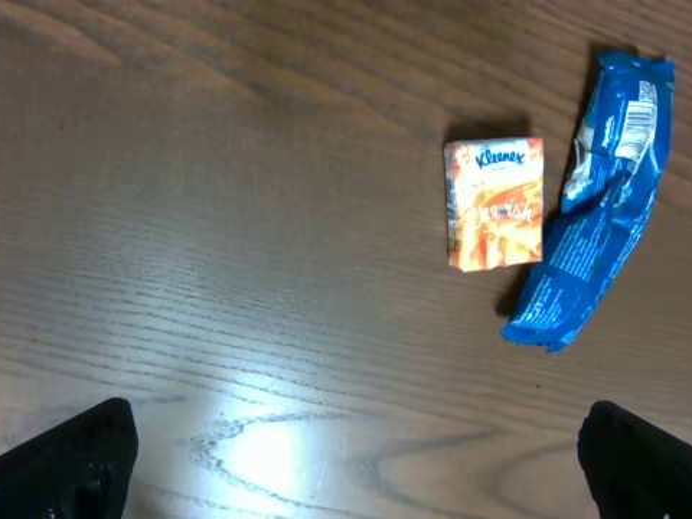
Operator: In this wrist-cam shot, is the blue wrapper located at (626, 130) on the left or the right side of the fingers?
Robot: right
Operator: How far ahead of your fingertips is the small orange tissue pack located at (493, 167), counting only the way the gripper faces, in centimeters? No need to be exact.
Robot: roughly 19 cm
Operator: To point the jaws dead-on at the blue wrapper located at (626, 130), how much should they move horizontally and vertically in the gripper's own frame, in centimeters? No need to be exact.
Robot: right by 16 cm, up by 2 cm
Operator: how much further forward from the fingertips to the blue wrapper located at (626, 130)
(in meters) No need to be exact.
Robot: roughly 0.21 m
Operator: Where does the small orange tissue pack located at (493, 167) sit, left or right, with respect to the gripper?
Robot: right
